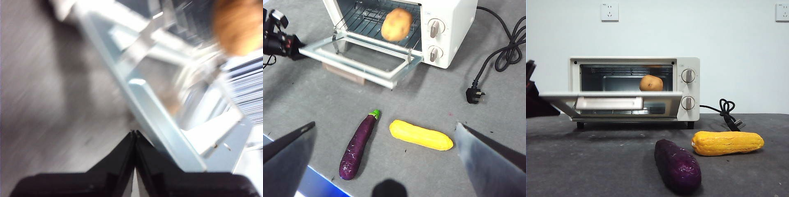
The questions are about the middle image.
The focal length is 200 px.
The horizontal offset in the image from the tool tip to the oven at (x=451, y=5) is one hundred twenty-one millimetres right.
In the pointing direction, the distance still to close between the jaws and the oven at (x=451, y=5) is two hundred ninety-one millimetres.
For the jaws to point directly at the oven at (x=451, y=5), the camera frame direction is up.
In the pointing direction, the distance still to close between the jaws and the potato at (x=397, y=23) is three hundred eighty millimetres.
